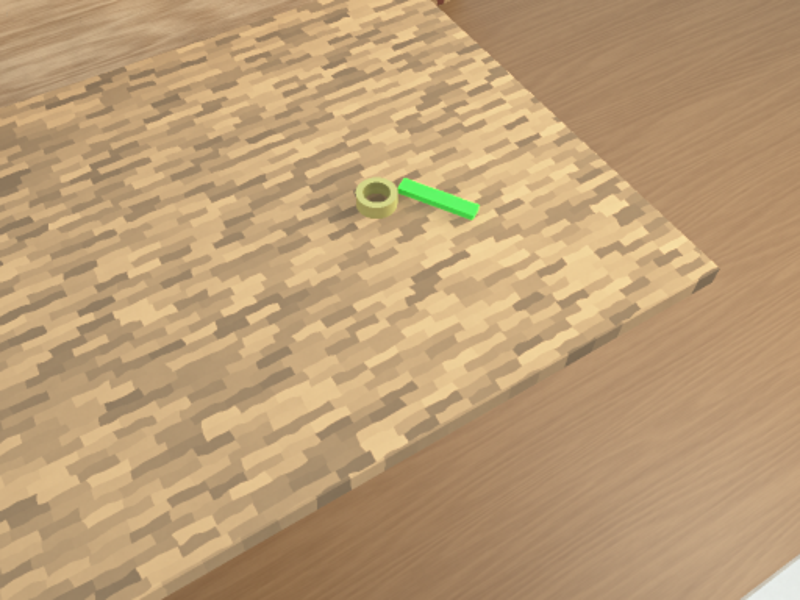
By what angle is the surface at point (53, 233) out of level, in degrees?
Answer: 0
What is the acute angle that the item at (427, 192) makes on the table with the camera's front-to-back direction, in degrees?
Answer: 66
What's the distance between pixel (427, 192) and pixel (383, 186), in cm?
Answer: 5.1
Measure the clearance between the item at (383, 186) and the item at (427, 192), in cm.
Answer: 0.6
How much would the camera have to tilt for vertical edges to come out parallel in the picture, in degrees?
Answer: 54
